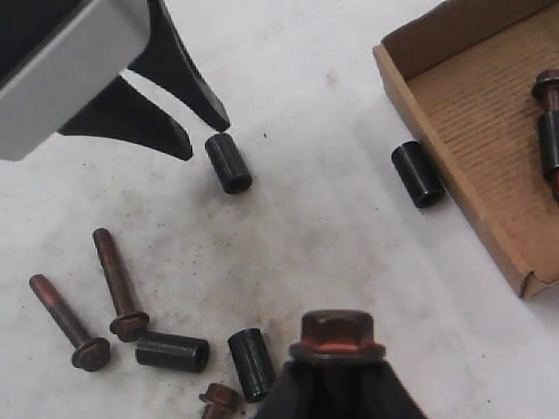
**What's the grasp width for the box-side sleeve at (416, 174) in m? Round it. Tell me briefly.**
Probably around 0.02m.

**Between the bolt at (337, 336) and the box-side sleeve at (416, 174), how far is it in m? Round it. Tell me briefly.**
Estimated: 0.20m.

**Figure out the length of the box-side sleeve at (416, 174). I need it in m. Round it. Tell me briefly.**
close to 0.04m

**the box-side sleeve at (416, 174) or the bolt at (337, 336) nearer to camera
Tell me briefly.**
The bolt sits closer.

